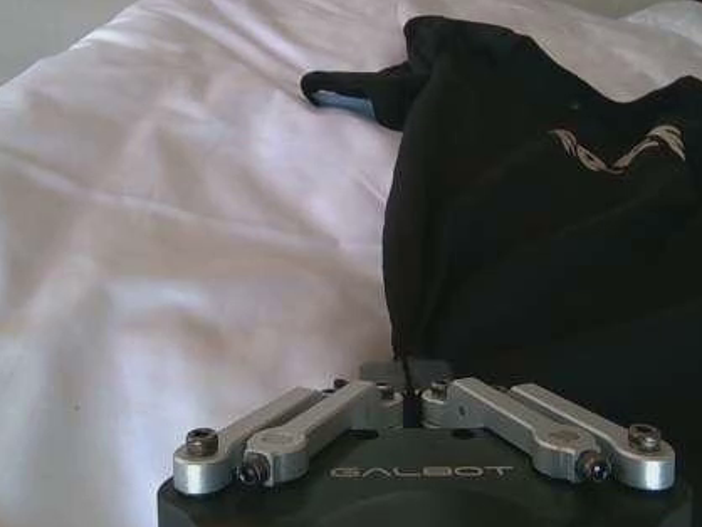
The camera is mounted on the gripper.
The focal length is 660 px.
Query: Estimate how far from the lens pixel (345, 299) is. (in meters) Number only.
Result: 0.303
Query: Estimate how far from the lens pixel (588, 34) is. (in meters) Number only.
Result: 1.150
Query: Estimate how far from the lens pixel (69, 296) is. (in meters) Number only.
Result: 0.261
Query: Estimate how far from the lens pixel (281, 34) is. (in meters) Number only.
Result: 0.647
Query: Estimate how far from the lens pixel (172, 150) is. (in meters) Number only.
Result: 0.381
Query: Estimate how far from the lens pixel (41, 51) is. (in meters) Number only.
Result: 0.926
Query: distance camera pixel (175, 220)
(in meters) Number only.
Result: 0.326
